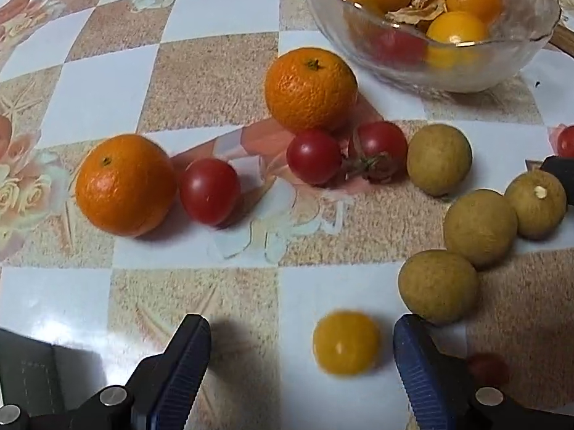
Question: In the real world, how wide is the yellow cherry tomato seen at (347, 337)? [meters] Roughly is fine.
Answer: About 0.02 meters across.

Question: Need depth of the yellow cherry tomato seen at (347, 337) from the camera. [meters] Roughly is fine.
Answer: Estimated at 0.11 meters.

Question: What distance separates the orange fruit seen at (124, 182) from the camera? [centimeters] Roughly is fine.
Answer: Its depth is about 12 centimeters.

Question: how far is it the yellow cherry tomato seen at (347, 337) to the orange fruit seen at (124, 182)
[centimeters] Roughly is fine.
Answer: Roughly 9 centimeters in a straight line.

